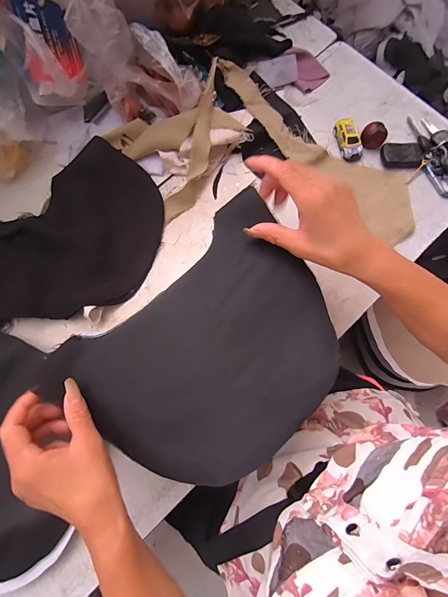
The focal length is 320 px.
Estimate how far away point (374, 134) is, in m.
0.471
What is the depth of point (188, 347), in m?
0.301
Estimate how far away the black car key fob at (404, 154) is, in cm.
47.8
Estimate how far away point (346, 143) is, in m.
0.473
